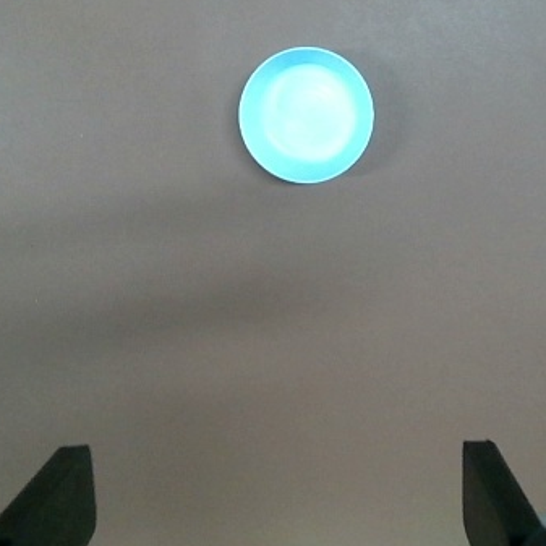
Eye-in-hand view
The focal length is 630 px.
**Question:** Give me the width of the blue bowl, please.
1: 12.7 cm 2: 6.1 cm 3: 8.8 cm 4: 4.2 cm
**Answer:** 1: 12.7 cm

